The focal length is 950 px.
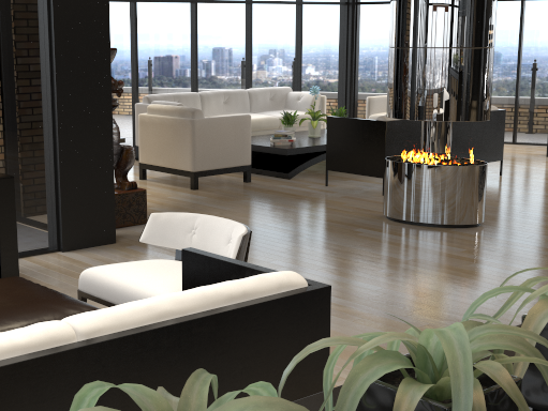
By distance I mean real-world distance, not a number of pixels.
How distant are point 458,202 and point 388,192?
635mm

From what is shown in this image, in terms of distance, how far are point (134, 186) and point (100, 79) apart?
1275 millimetres

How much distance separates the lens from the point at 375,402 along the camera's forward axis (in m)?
1.16

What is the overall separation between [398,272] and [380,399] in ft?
18.0

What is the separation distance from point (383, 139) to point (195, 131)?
1.92m

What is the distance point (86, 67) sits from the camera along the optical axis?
702 cm

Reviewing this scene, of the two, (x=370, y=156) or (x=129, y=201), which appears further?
(x=370, y=156)

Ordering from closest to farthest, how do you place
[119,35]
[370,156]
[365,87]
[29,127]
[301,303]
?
[301,303]
[29,127]
[370,156]
[119,35]
[365,87]

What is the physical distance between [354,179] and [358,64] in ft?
15.0

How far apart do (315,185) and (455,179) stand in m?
2.50

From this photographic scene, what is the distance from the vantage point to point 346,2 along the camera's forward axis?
1463 centimetres

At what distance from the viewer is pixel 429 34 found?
7.86 metres

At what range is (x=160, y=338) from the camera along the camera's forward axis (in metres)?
2.88

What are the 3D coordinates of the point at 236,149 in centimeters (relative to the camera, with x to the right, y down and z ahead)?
(-41, -61, 1027)

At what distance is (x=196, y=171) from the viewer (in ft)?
32.6

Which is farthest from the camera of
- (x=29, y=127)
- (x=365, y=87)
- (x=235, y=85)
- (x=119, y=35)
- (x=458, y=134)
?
(x=365, y=87)

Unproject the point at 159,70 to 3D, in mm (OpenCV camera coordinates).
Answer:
(-1514, -1786, 12462)

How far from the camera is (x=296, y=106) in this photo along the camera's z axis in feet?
44.0

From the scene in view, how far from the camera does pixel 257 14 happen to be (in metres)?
13.5

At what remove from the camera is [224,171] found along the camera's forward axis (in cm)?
1020

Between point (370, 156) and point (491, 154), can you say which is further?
point (491, 154)

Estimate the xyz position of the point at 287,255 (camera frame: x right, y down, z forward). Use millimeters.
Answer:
(101, 372, 7067)

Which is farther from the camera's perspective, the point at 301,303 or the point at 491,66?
the point at 491,66
